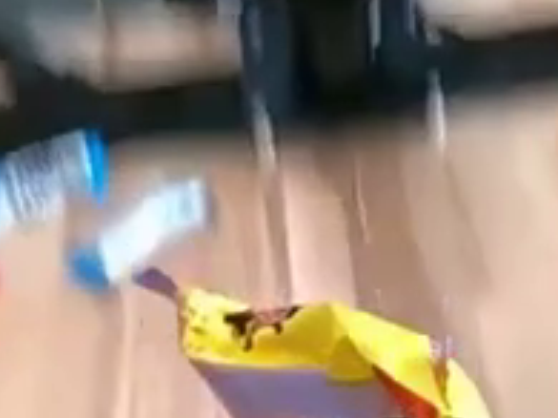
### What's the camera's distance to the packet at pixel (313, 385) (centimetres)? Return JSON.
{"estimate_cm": 12.0}

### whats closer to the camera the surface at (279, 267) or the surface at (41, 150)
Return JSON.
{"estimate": "surface at (279, 267)"}

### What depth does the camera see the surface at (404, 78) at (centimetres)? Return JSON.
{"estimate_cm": 58.0}

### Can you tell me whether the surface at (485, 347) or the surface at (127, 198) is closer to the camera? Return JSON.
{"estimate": "surface at (485, 347)"}

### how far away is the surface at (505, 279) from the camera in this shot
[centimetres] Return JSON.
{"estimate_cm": 46.2}

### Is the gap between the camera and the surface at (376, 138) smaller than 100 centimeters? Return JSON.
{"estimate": true}

